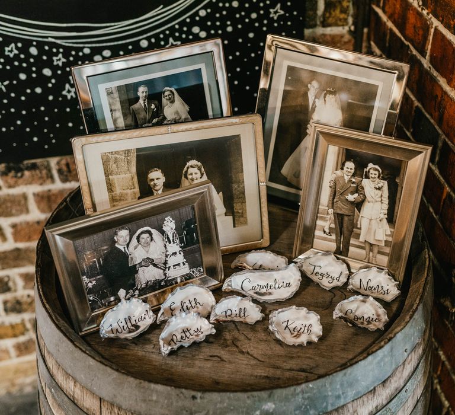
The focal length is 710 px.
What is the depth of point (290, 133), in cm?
114.4
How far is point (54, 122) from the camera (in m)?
1.254
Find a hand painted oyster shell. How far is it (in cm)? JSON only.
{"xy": [265, 283], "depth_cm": 100.1}
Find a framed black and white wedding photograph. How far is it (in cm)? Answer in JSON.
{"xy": [181, 169], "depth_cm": 106.2}
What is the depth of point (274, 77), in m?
1.126
